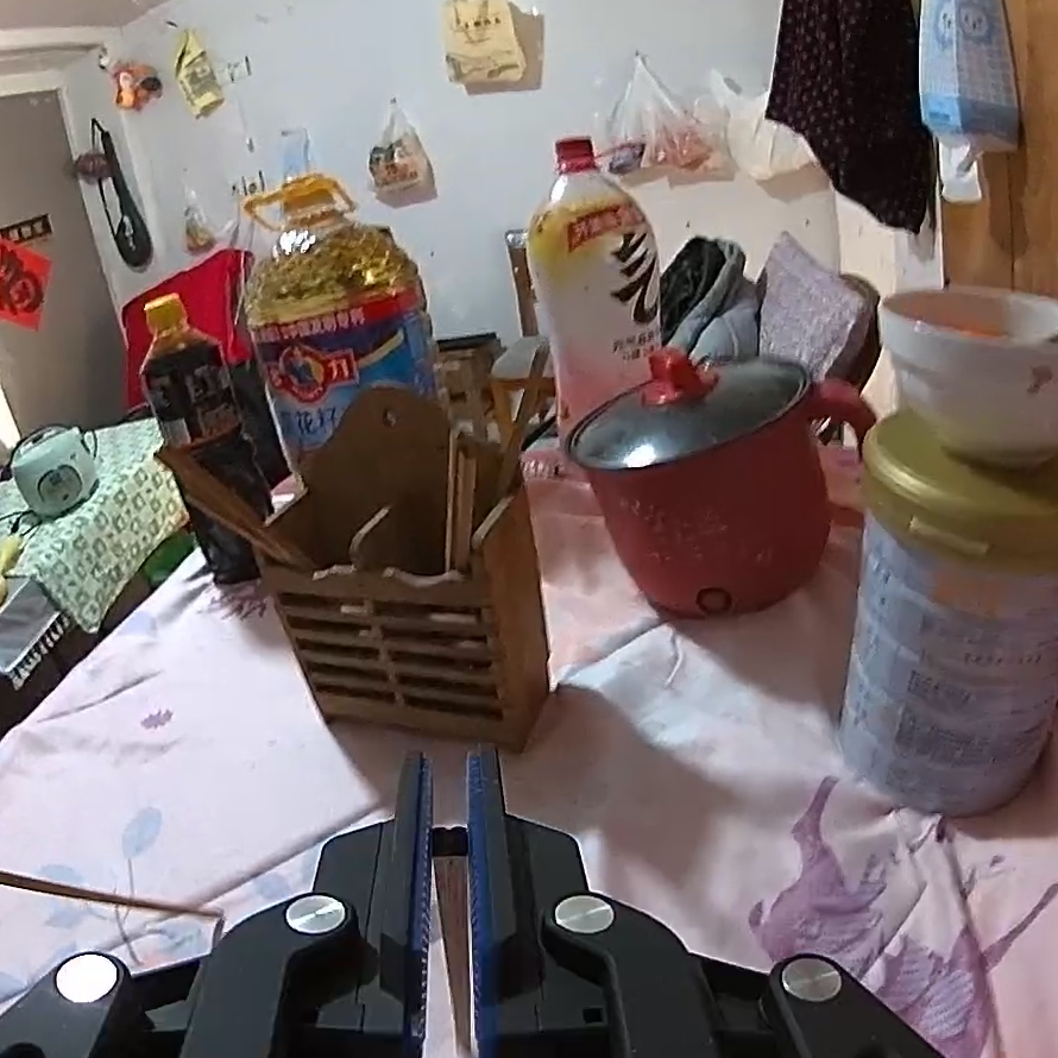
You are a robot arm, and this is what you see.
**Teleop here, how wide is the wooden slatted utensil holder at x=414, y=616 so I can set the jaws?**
156 mm

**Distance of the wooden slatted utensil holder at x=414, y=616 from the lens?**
386 mm

